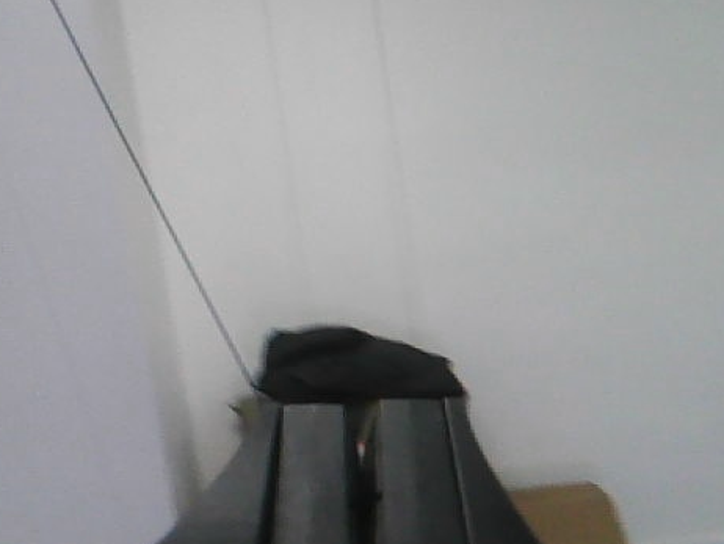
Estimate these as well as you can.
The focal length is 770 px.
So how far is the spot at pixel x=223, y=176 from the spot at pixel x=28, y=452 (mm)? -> approx 957 mm
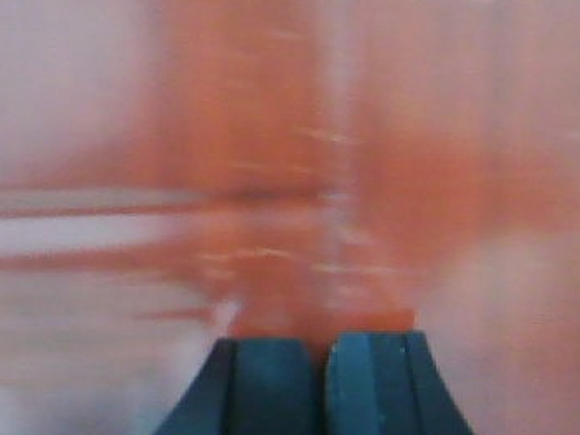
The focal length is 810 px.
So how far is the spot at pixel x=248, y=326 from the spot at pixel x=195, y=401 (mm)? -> approx 37 mm
